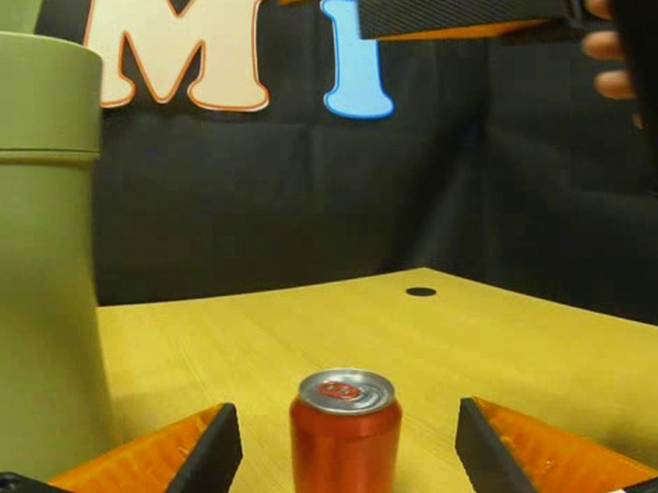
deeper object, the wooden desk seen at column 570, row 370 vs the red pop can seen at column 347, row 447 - the wooden desk
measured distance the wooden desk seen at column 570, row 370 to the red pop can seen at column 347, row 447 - 347 mm
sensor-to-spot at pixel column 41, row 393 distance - 132 mm
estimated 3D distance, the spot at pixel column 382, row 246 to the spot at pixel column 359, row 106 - 321 mm
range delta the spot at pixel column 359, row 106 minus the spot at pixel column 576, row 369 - 386 mm
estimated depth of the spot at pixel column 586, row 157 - 815 mm
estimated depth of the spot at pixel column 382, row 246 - 910 mm
